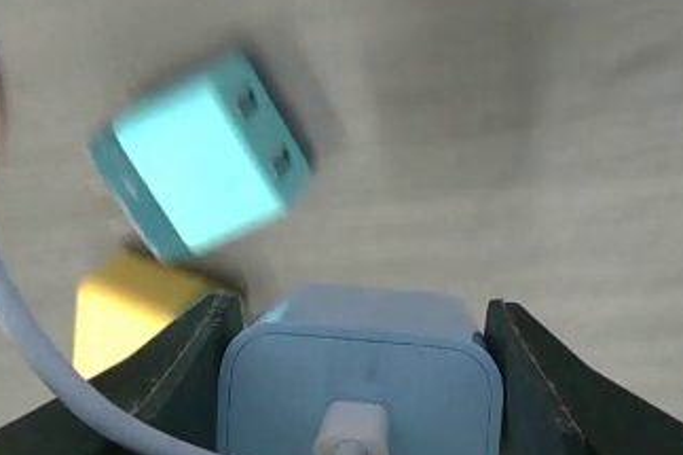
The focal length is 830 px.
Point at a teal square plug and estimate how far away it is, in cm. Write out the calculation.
Position in the image: (204, 166)
Edges: (125, 210), (281, 116)
Span in pixels = sqrt((281 - 125)^2 + (210 - 116)^2) = 182 px
True span: about 4.9 cm
Distance from the camera = focal length * true span / span in pixels = 830 * 4.9 / 182 = 22.3 cm
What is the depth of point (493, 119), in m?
0.215
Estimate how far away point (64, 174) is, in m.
0.261
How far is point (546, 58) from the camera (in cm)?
20.5
